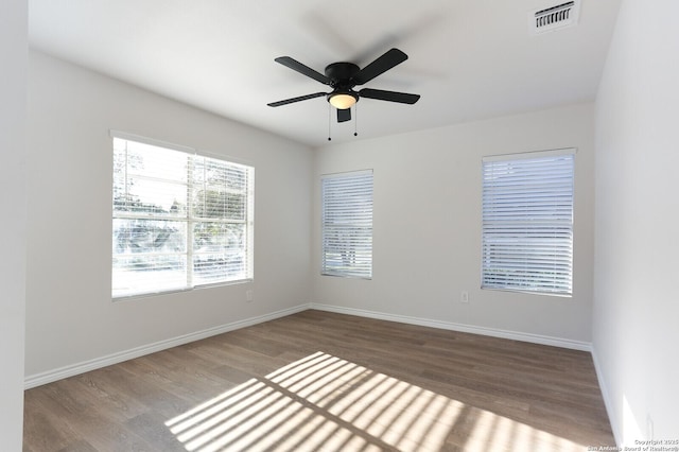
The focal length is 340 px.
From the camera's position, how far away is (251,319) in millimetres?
4645

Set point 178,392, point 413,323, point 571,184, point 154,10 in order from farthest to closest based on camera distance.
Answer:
point 413,323 → point 571,184 → point 178,392 → point 154,10

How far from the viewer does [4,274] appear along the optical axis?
0.84 m

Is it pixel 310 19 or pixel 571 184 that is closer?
pixel 310 19

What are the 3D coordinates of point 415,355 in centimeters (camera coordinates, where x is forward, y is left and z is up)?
(348, -78, -134)

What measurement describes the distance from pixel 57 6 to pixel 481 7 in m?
2.76

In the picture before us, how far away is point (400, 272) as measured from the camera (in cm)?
486

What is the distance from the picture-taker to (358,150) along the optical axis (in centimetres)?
529

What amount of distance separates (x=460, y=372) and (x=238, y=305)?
2.84 m

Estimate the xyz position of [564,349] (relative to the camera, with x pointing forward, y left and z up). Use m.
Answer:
(3.68, -2.46, -1.35)

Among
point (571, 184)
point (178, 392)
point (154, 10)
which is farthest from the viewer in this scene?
point (571, 184)

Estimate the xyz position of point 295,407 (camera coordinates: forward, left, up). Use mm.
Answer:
(2445, 320, -1321)

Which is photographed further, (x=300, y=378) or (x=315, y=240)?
(x=315, y=240)

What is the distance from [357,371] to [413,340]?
1161 mm

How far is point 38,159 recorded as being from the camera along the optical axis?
2.75 meters

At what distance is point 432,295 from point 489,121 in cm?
237

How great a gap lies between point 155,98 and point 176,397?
2.93 meters

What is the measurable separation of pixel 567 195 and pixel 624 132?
191cm

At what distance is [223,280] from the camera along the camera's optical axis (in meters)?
4.36

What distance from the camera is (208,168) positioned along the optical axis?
13.6 feet

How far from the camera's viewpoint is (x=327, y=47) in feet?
8.66

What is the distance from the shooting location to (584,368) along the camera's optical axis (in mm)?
3154

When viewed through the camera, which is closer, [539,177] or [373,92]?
[373,92]
